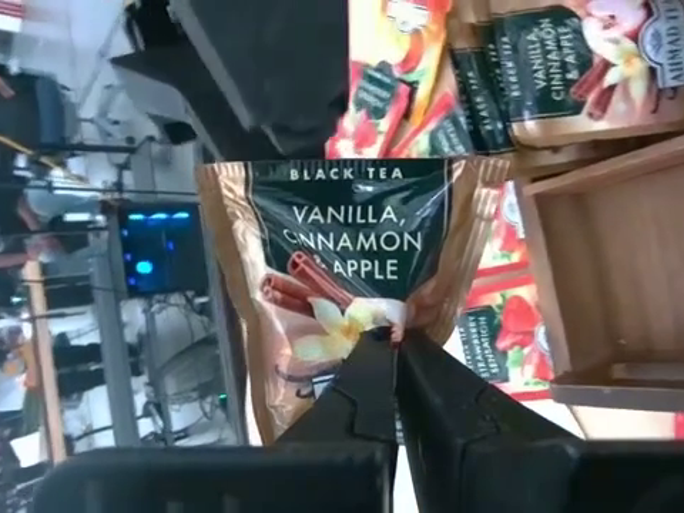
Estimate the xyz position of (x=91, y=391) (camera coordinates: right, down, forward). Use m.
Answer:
(-1.490, 0.803, 2.729)

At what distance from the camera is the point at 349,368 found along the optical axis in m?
0.082

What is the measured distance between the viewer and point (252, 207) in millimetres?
101

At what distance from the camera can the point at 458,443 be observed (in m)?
0.061

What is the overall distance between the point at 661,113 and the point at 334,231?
12.7 cm

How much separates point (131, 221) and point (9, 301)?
856 mm

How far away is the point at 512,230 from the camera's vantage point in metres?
0.237

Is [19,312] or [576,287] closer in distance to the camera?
[576,287]

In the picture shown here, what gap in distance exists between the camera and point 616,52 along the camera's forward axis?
15.6cm

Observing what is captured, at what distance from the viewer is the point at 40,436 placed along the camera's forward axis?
2270 mm

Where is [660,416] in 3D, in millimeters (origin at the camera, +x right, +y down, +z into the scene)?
(135, 68, 192)

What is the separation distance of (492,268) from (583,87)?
111mm

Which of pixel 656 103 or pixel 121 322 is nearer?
pixel 656 103

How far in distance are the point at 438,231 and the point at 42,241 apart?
118.27 inches

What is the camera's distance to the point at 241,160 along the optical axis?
11.2 centimetres

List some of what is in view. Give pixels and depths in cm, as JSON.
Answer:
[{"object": "brown tea sachet", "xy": [355, 278], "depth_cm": 10.0}]

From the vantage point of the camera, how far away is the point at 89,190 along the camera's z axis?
112.72 inches

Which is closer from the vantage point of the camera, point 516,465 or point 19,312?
point 516,465
